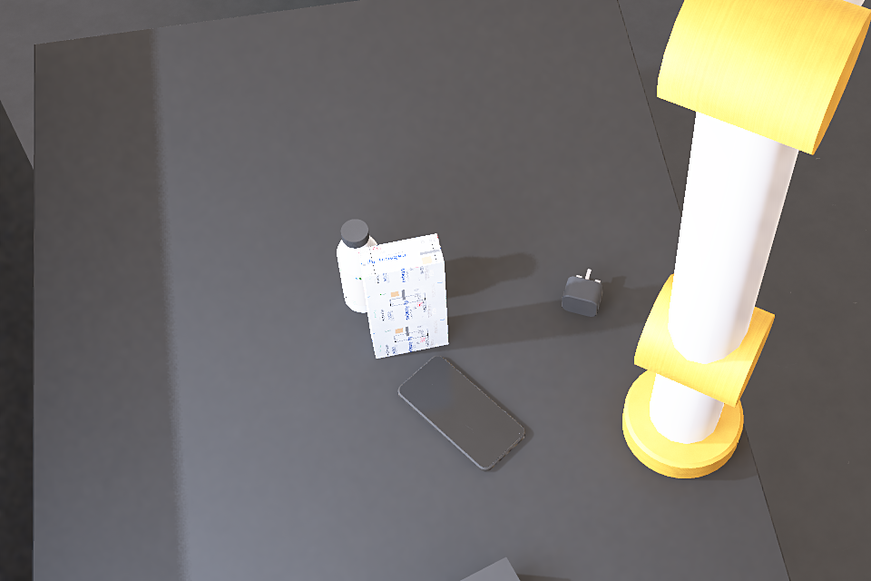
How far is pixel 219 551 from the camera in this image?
1.442m

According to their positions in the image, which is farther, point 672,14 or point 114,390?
point 672,14

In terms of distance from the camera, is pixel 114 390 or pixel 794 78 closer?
pixel 794 78

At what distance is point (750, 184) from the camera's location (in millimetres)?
962

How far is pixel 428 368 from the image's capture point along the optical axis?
1538 millimetres

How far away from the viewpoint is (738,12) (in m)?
0.839

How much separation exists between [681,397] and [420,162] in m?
0.499

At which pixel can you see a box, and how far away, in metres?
(405, 295), 1.452 metres

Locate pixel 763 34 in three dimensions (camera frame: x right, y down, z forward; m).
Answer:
(0.200, -0.156, 0.834)

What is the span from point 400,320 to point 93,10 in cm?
168.6

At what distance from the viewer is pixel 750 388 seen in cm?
238.6

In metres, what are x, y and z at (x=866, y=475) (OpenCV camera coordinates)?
(0.723, 0.310, 2.296)

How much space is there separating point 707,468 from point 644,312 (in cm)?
21.1

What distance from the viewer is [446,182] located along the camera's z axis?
1.680 m

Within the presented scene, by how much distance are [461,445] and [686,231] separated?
1.589 feet

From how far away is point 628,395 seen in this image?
1.485m

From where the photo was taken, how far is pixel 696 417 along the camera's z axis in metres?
1.396

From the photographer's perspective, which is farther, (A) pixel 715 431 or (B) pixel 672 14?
(B) pixel 672 14
